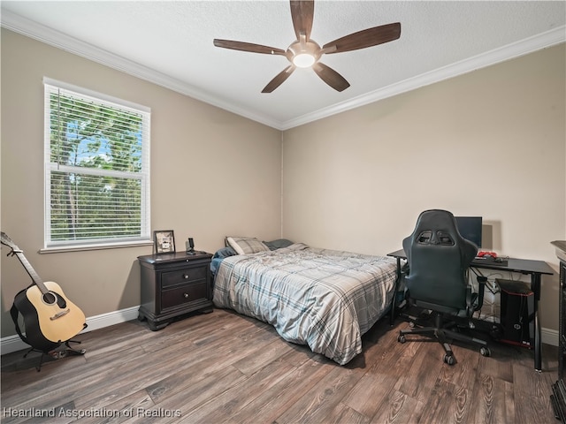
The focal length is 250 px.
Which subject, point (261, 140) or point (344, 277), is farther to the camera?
point (261, 140)

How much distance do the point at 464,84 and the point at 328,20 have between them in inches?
69.5

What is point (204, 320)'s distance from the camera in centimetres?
272

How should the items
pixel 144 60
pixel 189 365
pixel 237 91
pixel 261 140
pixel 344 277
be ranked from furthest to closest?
pixel 261 140
pixel 237 91
pixel 144 60
pixel 344 277
pixel 189 365

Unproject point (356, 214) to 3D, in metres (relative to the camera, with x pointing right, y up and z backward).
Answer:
(1.08, -0.03, -3.61)

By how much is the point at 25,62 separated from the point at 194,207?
78.7 inches

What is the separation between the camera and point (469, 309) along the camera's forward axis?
196 cm

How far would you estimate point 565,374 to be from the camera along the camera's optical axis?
4.76 ft

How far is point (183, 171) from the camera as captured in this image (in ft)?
10.5

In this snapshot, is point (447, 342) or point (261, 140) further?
point (261, 140)

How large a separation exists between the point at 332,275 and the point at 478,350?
4.44 feet

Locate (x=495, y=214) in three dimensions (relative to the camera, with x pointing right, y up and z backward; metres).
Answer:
(2.20, -0.02, -2.56)

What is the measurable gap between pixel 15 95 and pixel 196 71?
1628mm

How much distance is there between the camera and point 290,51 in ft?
6.31

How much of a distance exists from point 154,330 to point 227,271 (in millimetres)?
931

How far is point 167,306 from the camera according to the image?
8.45 feet

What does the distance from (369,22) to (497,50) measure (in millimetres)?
1456

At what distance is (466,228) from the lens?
2.53 m

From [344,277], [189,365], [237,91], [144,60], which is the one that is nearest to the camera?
[189,365]

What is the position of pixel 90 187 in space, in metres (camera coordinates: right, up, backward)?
(-1.96, 0.25, -2.52)

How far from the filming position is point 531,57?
94.0 inches

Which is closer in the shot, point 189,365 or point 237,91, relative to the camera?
point 189,365

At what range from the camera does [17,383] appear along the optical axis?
1.69 m
